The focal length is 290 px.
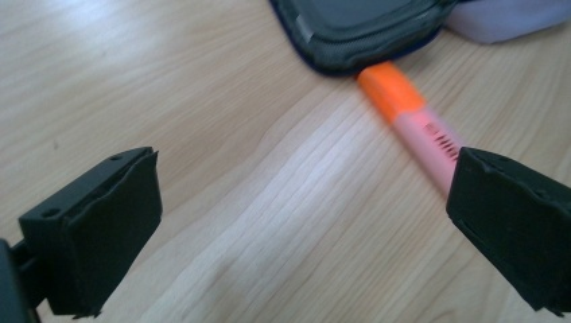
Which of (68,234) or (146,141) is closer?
(68,234)

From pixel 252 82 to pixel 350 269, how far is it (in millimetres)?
131

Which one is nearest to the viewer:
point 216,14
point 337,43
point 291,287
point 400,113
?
point 291,287

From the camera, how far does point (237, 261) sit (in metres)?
0.139

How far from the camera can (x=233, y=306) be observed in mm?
129

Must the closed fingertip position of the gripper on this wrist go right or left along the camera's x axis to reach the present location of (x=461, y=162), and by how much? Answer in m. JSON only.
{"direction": "right", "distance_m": 0.039}

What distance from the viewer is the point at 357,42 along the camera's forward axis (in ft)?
0.624

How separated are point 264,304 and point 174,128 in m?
0.112

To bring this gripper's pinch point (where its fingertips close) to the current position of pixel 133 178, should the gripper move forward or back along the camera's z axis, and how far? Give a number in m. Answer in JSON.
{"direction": "back", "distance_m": 0.040}

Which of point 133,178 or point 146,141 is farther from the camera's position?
point 146,141

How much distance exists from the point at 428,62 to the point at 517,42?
3.03 inches

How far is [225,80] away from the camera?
197mm

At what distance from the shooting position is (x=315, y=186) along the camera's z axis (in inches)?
6.22

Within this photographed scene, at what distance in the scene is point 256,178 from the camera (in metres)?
0.160

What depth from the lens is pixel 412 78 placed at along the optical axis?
0.200 m

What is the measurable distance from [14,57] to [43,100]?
0.055 meters

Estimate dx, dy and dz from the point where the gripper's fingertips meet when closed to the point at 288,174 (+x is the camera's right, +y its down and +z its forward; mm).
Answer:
(-8, 5, 50)

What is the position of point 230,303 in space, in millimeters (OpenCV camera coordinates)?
(-24, 63, 130)

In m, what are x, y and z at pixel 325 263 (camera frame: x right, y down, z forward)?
(0.019, 0.048, 0.138)

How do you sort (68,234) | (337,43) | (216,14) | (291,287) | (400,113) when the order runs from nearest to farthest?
(68,234) < (291,287) < (400,113) < (337,43) < (216,14)

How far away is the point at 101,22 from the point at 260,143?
6.85 inches

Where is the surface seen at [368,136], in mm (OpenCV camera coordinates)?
(49, -15, 174)

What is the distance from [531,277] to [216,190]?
131 millimetres

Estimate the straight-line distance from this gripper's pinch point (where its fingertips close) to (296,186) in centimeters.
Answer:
4.8

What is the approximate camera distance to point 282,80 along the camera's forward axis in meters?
0.197

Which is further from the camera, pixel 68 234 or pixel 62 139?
pixel 62 139

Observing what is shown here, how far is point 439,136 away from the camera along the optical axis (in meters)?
0.158
